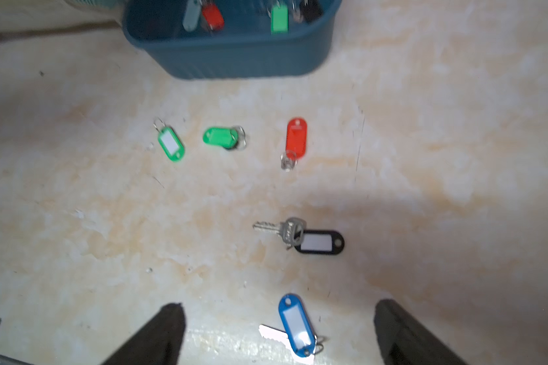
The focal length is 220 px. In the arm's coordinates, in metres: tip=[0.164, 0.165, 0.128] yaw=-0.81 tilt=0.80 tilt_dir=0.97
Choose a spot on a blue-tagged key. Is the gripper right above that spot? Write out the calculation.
Blue-tagged key: pixel (296, 322)
Spot straight below the gripper: (305, 293)
Error right in the image: about -0.009 m
Error up in the image: about -0.022 m
Image right, in the arm's axes = (cos(yaw), sin(yaw)) = (cos(-0.81), sin(-0.81)) = (0.689, -0.724)
Image up, in the arm's axes = (-sin(yaw), cos(yaw)) = (0.724, 0.689)
Move = error right * image right + error up * image up = -0.009 * (0.689, -0.724) + (-0.022) * (0.724, 0.689) = (-0.022, -0.009) m
New position = tip + move = (0.164, 0.165) + (-0.022, -0.009) = (0.142, 0.156) m
Length of the move = sqrt((-0.022)^2 + (-0.009)^2) = 0.024 m
Lined up (within 0.02 m)? 0.024 >= 0.02, so no
